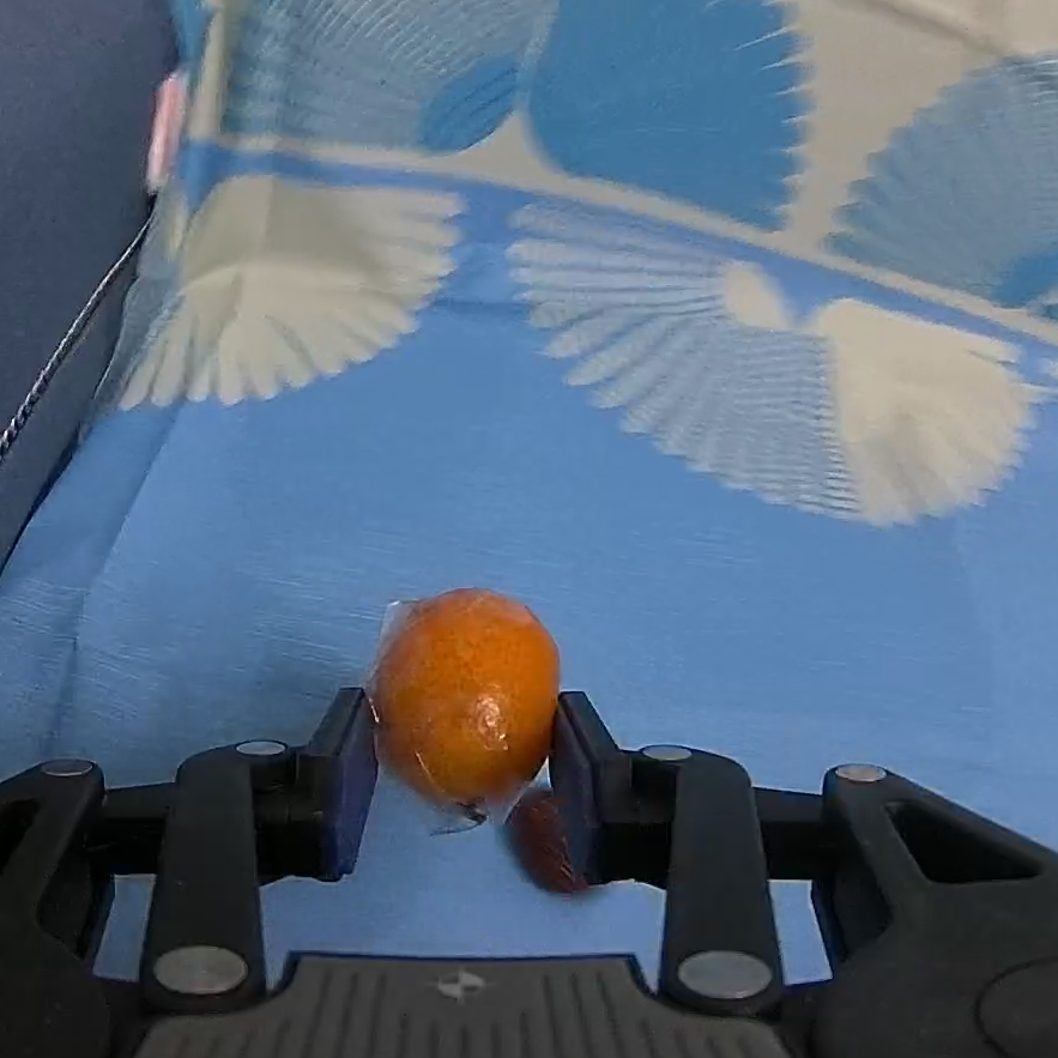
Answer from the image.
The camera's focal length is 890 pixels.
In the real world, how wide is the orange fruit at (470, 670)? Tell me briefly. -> A gripper closing on the orange fruit at (470, 670) needs an opening of about 3.1 cm.
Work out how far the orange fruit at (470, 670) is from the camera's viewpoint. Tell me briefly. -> The distance from the camera to the orange fruit at (470, 670) is 14.5 cm.
